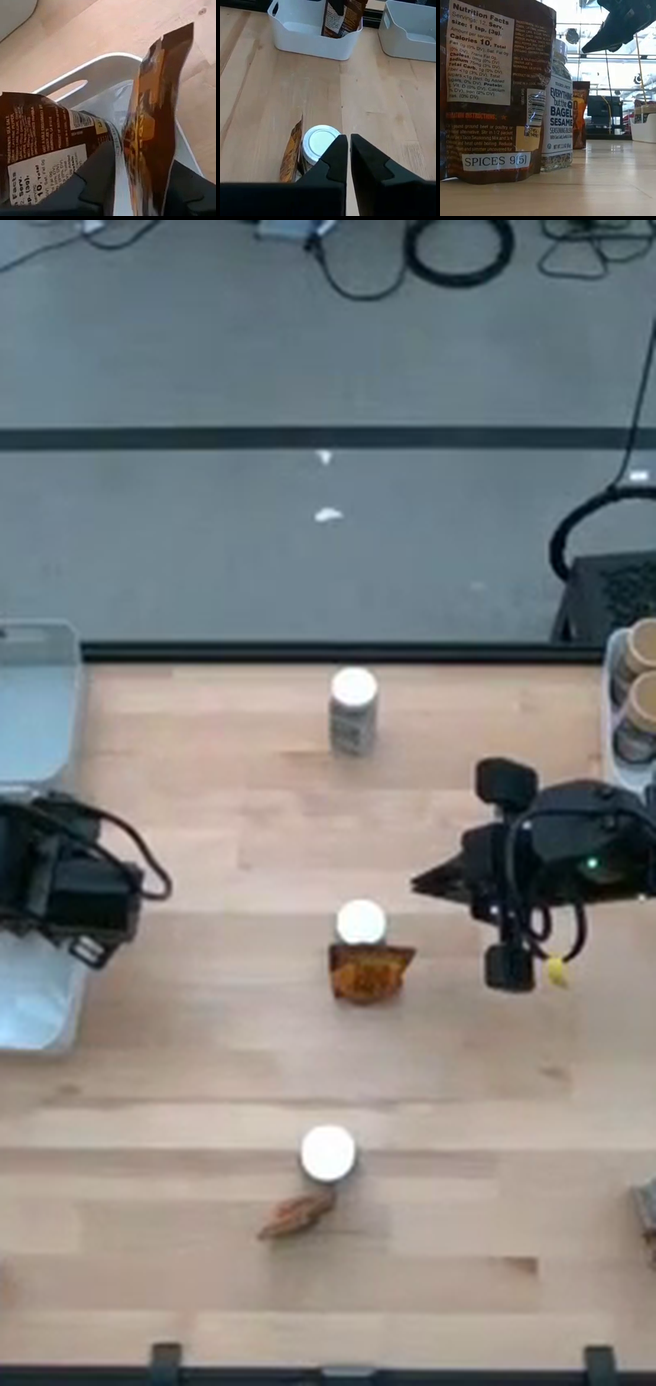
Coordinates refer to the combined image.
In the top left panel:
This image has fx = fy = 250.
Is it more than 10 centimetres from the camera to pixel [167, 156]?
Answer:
No
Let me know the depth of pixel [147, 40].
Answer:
20.1 centimetres
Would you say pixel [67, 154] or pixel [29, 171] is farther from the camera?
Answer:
Pixel [67, 154]
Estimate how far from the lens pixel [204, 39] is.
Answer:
19.2 centimetres
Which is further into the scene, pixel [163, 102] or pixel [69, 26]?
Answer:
Pixel [69, 26]
